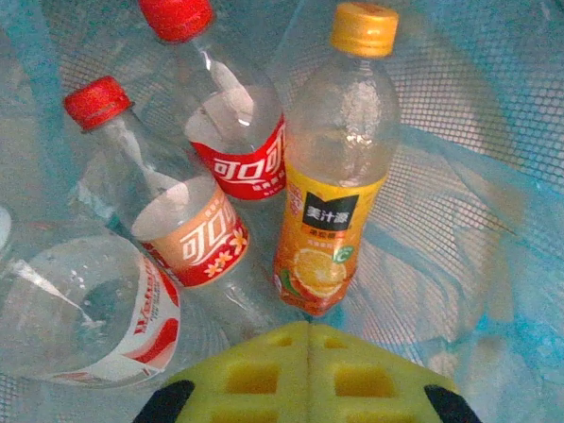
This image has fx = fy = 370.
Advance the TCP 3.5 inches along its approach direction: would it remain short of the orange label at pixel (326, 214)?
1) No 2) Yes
2

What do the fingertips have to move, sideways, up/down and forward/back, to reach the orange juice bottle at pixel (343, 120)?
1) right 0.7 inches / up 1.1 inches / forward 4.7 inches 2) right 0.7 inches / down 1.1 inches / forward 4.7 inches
1

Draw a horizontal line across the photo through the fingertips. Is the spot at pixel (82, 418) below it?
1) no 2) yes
2

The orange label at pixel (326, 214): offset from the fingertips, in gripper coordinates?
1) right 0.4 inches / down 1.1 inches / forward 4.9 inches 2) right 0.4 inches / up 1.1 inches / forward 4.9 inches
1

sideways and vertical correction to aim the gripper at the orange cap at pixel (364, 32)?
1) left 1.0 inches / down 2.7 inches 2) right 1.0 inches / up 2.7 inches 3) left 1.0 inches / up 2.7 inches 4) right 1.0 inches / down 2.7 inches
2

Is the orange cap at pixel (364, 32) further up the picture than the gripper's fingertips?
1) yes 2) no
1

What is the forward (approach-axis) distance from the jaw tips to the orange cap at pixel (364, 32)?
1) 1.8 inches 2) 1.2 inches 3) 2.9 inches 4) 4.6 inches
4

